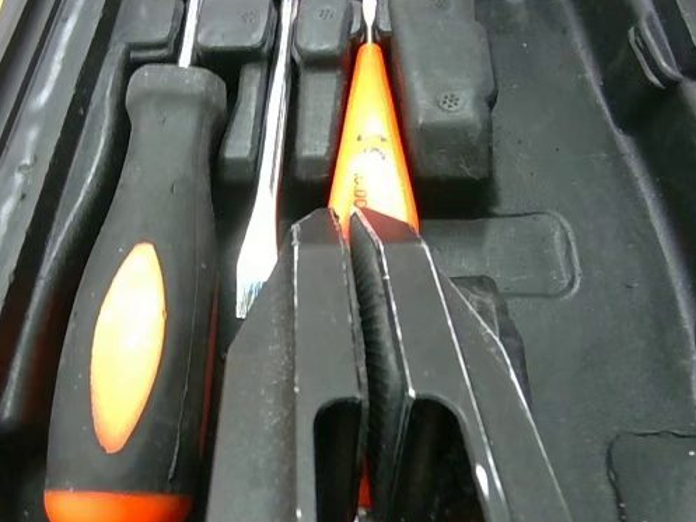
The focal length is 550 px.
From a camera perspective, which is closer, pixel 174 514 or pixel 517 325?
pixel 174 514

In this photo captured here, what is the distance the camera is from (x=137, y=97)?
4.18 inches

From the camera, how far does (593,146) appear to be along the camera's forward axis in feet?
0.41

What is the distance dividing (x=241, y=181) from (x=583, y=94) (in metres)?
0.08

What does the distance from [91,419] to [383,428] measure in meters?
0.04

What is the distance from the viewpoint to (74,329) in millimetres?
84

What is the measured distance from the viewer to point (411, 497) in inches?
2.56

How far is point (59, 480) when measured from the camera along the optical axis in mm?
74

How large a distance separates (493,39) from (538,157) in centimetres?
3.8

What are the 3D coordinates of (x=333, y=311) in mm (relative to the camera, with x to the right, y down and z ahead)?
(-2, 6, 65)

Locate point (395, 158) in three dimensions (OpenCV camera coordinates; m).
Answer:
(0.009, -0.020, 0.106)

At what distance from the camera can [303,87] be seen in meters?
0.12

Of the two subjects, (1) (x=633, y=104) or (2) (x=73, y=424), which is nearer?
(2) (x=73, y=424)

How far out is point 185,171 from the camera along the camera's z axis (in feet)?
0.32

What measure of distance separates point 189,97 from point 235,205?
0.076ft

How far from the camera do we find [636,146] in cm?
12.3

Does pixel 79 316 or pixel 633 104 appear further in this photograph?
pixel 633 104

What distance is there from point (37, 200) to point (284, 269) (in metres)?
0.05

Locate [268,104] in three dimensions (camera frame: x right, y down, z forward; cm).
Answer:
(-1.7, -3.4, 11.7)

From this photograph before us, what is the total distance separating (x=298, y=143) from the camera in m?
0.11
